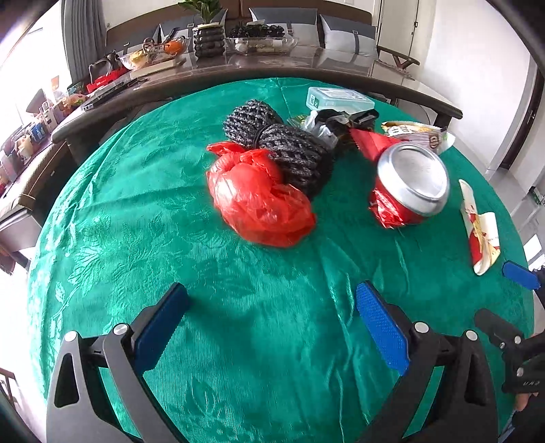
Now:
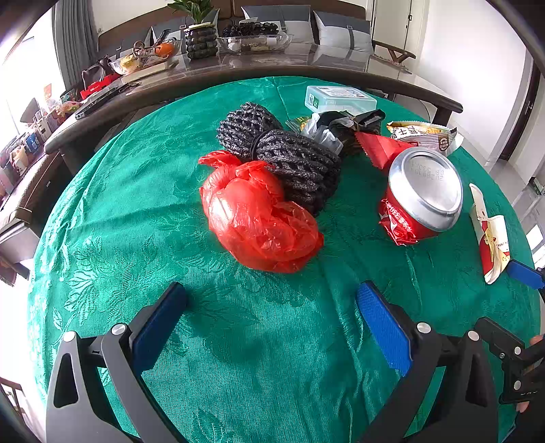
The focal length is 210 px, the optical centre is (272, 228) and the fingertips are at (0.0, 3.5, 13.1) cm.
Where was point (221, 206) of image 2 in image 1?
[226, 184]
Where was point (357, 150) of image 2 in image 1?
[352, 146]
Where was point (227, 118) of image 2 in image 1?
[233, 112]
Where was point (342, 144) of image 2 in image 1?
[337, 138]
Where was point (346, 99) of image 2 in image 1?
[345, 100]
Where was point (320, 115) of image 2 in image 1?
[317, 112]
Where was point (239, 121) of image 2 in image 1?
[245, 116]
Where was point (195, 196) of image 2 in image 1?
[201, 180]
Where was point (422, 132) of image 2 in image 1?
[414, 130]
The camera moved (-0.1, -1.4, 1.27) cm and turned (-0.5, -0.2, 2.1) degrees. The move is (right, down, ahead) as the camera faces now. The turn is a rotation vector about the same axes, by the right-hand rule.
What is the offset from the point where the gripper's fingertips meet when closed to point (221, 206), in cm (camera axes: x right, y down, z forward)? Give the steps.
In image 1: (226, 184)
Lens distortion: small
Without the rotation = (226, 184) rotated by (0.5, 0.2, -2.1) degrees = (225, 184)
Parallax in y = 184 - 206 = -22 px
Pixels from centre = 184 - 228 = -44 px
Depth = (focal length · move down - pixels from centre · move ahead) / parallax = (210 · (-1.4) - (-44) · 1.27) / (-22) = (-294 - (-55.88)) / (-22) = -238.12 / (-22) = 10.8 cm
Right of the camera = (x - centre x) · depth / focal length = (221 - 272) · 10.8 / 210 = -2.6 cm
Down from the camera = (y - centre y) · depth / focal length = (206 - 228) · 10.8 / 210 = -1.1 cm
From the fingertips = (right, down, depth) - fingertips = (-2.6, -1.1, 10.8) - (0.0, 3.5, 13.1) = (-2.6, -4.6, -2.3) cm
Between the fingers? no
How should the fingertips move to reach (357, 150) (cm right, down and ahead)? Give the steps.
In image 1: (352, 146)
Lens distortion: too large to triangulate
Depth by eye ≈ 17.4 cm
Right of the camera ≈ 7.9 cm
Down from the camera ≈ -7.2 cm
From the fingertips = (right, down, depth) - fingertips = (7.9, -7.2, 17.4) - (0.0, 3.5, 13.1) = (7.9, -10.7, 4.3) cm
Between the fingers? no
